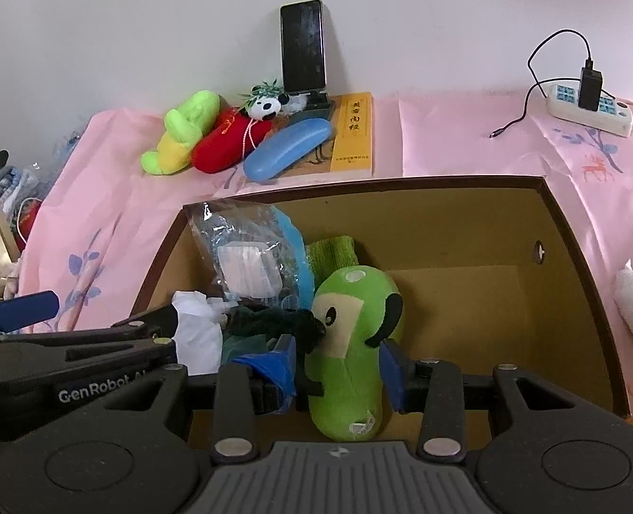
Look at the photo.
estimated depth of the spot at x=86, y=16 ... 488 mm
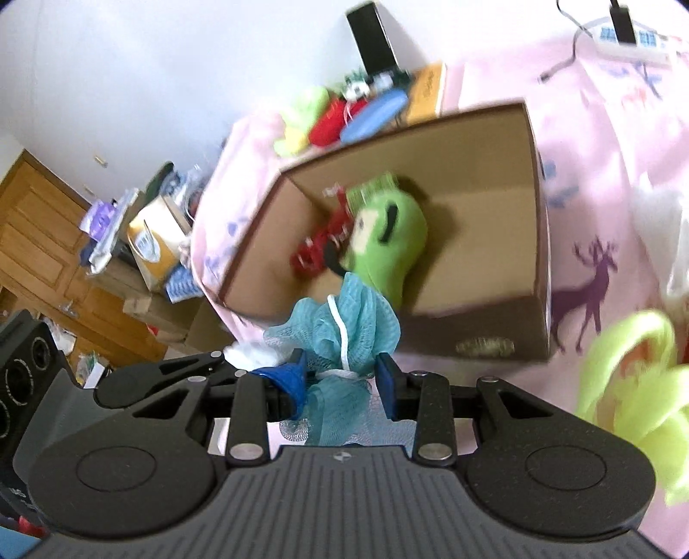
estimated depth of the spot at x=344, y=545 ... 35 mm
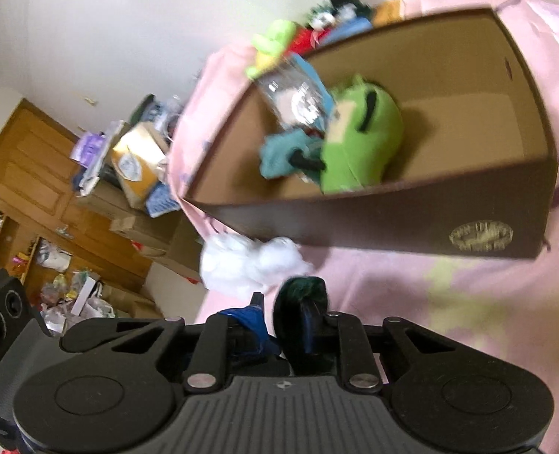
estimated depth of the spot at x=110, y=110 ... 1303 mm
